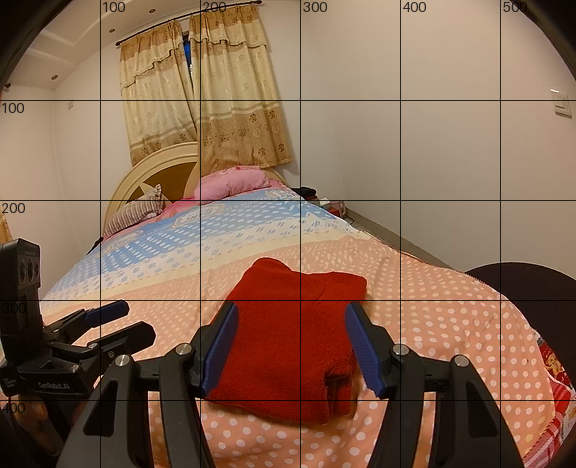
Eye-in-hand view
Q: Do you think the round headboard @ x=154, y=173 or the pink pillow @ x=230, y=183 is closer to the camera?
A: the pink pillow
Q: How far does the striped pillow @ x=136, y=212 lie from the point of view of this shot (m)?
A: 1.53 m
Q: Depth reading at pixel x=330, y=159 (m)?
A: 2.06 m
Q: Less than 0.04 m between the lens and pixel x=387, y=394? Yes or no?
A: no
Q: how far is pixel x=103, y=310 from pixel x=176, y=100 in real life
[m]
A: 2.09 m
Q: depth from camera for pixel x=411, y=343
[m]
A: 0.23 m
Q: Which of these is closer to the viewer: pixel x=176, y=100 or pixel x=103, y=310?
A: pixel x=103, y=310
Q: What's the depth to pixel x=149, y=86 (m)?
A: 1.33 m
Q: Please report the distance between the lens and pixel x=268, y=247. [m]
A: 0.62 m
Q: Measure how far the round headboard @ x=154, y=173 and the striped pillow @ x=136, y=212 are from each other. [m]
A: 0.42 m
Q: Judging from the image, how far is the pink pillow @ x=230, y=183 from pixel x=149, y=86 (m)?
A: 1.40 m
